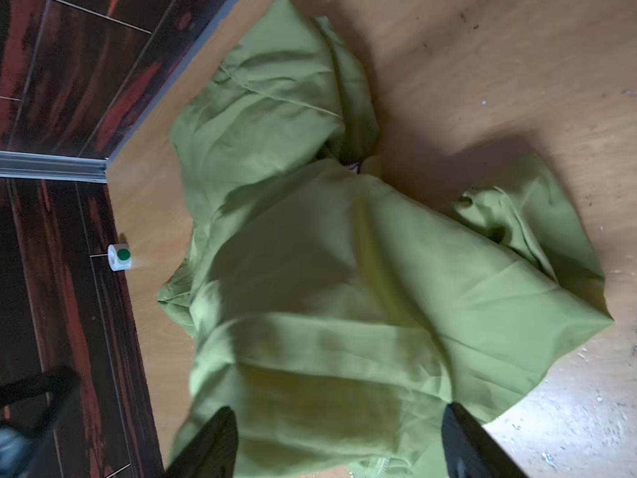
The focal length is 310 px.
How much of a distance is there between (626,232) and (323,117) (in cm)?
21.0

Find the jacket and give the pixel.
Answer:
(364, 283)

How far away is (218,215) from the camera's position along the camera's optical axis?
0.916 ft

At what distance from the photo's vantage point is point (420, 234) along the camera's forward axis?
186 millimetres

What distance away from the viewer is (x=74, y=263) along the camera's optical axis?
72.8 cm

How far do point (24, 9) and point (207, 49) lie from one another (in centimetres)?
19.5

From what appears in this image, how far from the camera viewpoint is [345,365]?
0.524ft

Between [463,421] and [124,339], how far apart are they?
0.87 meters

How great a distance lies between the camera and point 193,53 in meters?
0.48

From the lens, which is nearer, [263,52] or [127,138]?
[263,52]

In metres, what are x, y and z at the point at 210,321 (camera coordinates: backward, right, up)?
(-0.163, -0.056, -0.041)

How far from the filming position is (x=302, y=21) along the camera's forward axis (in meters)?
0.26

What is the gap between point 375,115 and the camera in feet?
0.88

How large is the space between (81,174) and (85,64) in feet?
1.21

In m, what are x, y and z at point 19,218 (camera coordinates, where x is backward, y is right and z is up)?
(-0.680, -0.622, 0.039)

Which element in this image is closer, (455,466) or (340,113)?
(455,466)

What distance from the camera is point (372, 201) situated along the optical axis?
0.20m

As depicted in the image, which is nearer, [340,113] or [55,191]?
[340,113]
